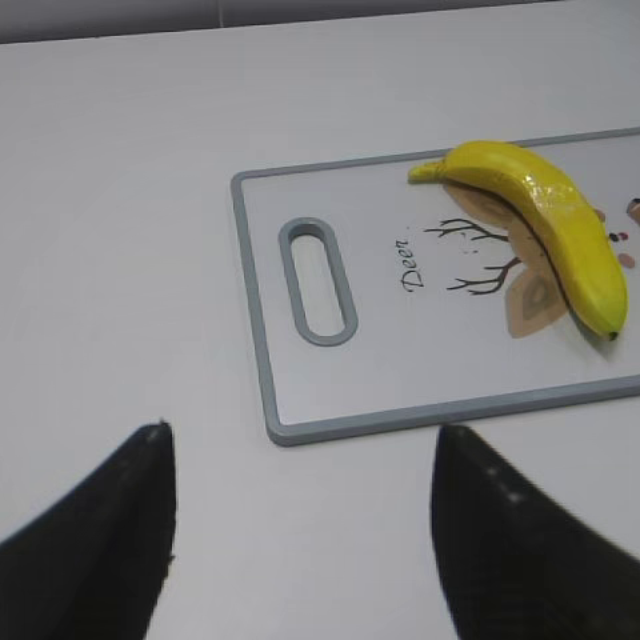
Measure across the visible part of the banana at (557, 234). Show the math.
Actual size ≈ 15.6 cm
Endpoints: (453, 149), (625, 290)
Size in the image = √((625 - 453)² + (290 - 149)²) = 222 px
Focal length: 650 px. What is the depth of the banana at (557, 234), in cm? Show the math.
Distance = focal length × actual size / size in the image = 650 × 15.6 / 222 = 45.7 cm
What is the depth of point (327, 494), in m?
0.351
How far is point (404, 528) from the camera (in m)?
0.339
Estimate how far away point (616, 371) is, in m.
0.390
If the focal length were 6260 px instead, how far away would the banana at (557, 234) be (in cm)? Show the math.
Distance = focal length × actual size / size in the image = 6260 × 15.6 / 222 = 439.9 cm
